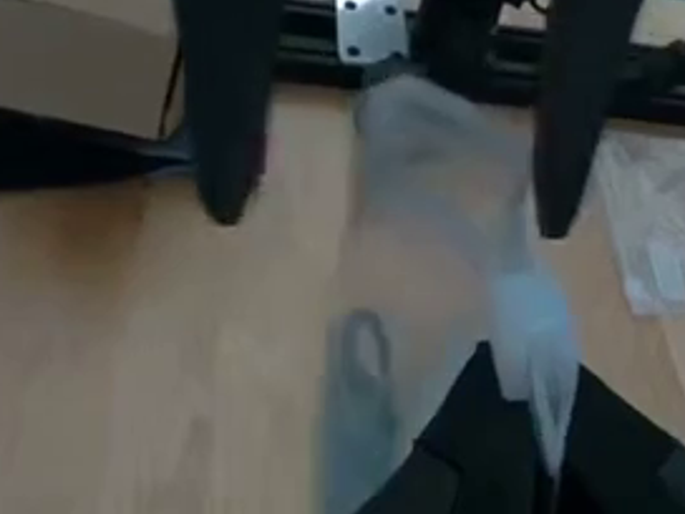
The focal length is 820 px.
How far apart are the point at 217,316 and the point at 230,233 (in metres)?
0.057

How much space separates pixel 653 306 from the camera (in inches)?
18.95

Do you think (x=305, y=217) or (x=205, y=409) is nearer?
(x=205, y=409)

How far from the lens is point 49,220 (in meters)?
0.461

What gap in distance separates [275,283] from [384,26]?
22.8 centimetres

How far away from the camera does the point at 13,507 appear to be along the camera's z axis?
36.3 cm

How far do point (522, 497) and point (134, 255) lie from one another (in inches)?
16.11

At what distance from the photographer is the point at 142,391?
0.405 m

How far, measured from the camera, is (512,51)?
59.2cm

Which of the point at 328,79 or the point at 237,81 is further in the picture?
the point at 328,79

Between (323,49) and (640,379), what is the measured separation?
1.008ft

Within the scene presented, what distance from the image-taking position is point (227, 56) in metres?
0.118

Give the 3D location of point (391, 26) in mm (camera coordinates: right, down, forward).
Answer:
(36, -166, 582)

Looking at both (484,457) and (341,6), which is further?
(341,6)

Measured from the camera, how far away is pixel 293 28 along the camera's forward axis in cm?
58.5

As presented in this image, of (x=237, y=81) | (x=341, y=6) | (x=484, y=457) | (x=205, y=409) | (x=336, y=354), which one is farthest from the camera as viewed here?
(x=341, y=6)

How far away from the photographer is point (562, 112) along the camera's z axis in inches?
4.54

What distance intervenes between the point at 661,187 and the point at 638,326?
0.427 ft

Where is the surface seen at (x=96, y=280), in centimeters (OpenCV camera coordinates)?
(-12.5, 1.2, 44.2)

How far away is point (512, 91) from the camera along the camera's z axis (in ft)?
1.895

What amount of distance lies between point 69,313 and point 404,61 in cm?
27.5

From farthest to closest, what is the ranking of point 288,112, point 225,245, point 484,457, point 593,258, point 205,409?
point 288,112 > point 593,258 > point 225,245 > point 205,409 > point 484,457

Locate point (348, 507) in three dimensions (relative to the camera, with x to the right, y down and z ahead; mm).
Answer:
(4, 115, 380)
